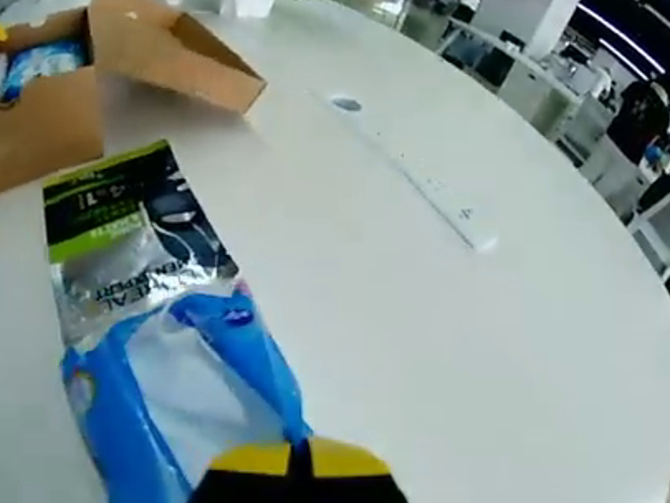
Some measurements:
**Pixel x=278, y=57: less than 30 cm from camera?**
Nope

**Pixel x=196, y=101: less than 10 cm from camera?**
Nope

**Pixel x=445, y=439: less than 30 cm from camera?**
Yep

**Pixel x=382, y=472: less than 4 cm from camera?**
Nope

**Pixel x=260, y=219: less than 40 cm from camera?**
Yep

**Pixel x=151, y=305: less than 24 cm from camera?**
Yep

